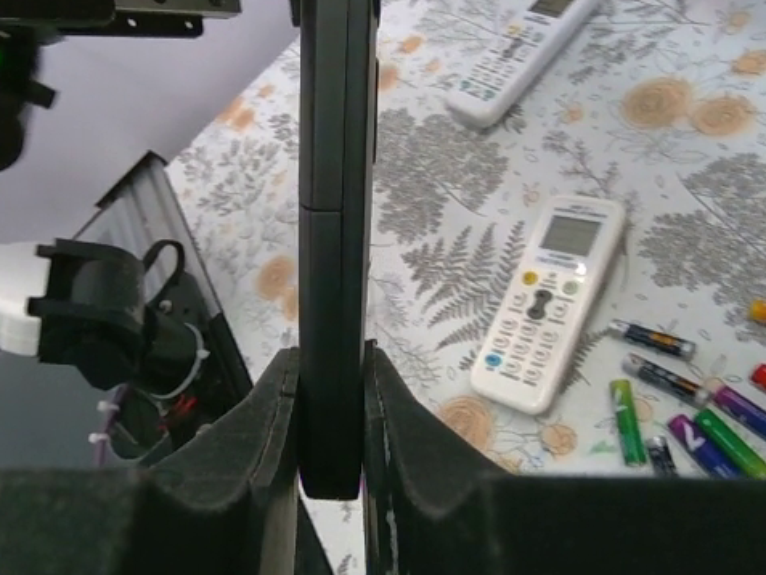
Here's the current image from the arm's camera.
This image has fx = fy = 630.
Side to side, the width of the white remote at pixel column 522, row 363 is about 1.8 inches.
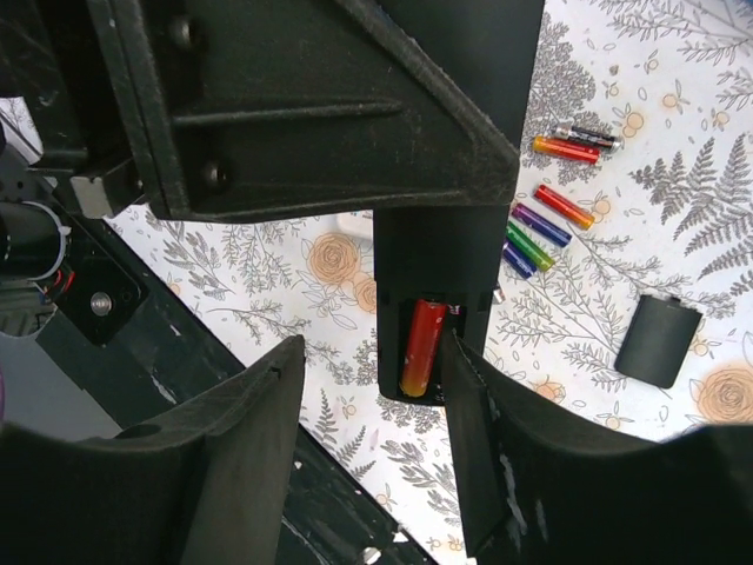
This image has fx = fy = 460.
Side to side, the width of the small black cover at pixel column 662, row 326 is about 1.5 inches.
